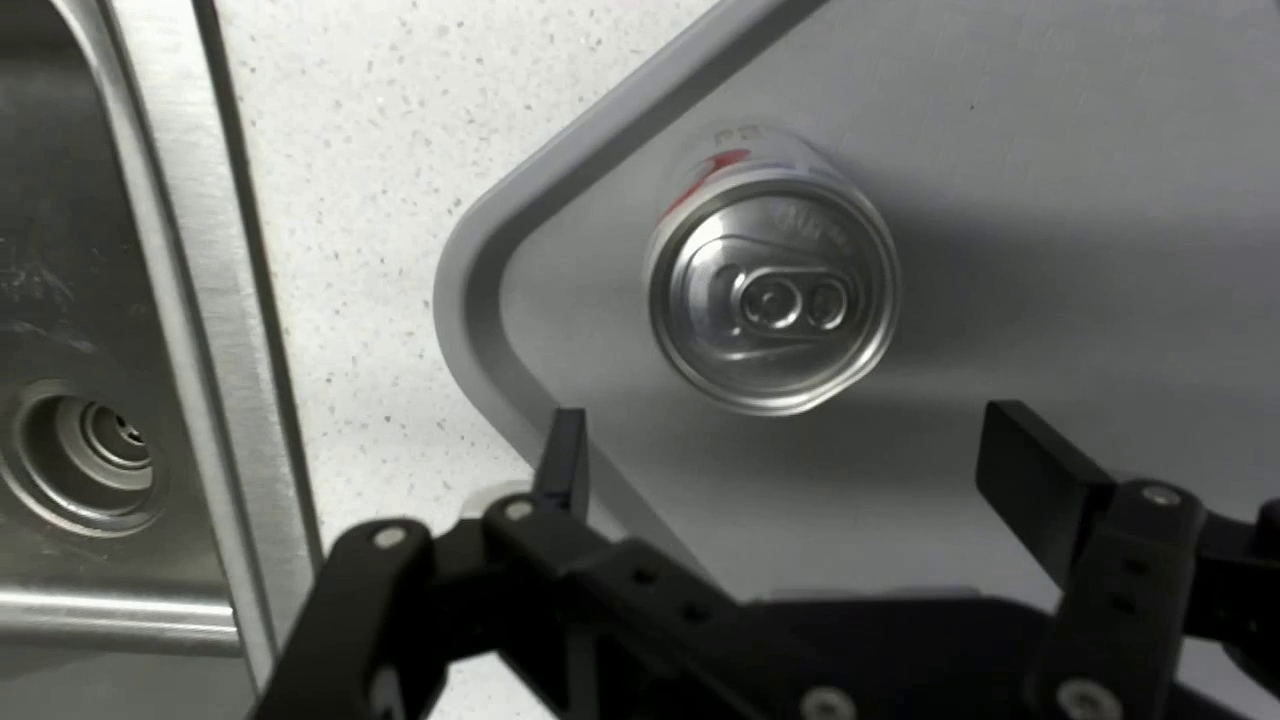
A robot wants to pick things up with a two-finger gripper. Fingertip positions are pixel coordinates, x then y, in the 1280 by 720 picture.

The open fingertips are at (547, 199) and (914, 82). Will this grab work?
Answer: No

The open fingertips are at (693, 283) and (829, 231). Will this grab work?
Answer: No

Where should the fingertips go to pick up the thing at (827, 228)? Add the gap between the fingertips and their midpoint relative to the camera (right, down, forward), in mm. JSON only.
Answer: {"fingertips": [[616, 306], [915, 205]], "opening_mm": 77, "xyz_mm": [28, -23, 181]}

